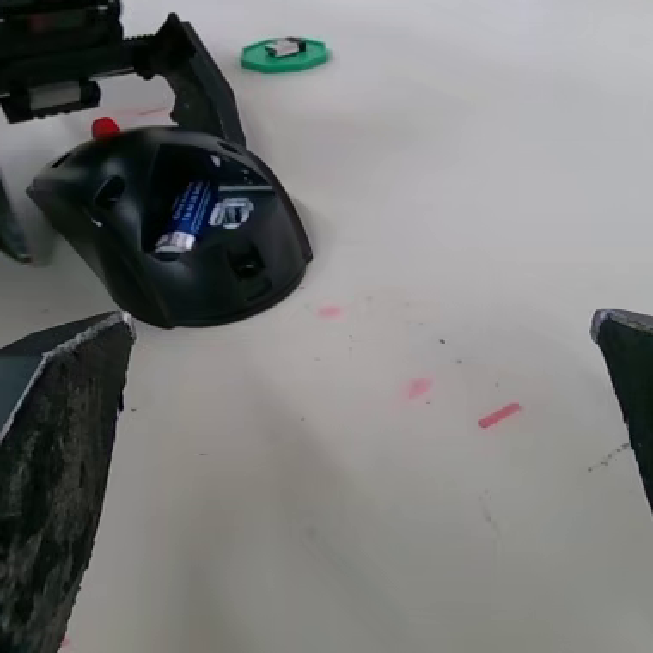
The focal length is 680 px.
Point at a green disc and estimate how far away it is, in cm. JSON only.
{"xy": [258, 55], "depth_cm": 35.5}
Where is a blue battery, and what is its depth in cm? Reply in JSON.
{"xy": [193, 201], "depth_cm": 19.1}
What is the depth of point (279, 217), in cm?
19.3
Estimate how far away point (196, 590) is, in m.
0.115
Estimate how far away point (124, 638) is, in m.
0.108
